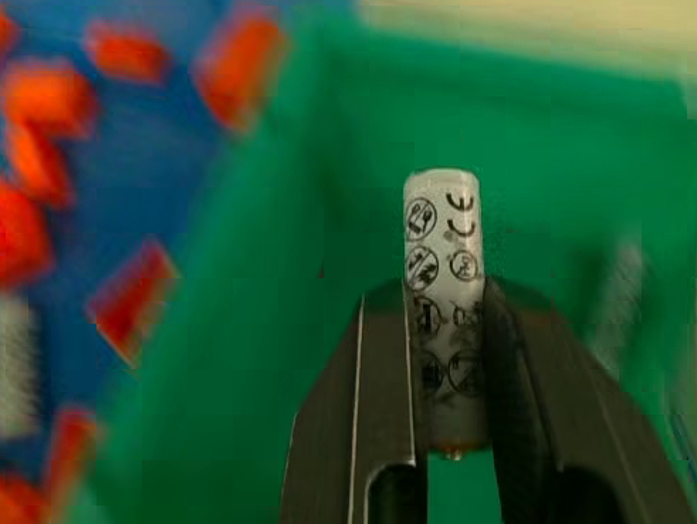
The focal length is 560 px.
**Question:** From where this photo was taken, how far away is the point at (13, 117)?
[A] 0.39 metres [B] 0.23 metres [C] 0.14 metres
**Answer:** B

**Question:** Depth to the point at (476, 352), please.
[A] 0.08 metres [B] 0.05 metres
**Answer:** A

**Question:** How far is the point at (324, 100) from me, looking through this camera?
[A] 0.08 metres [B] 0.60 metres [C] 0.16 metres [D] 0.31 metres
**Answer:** C

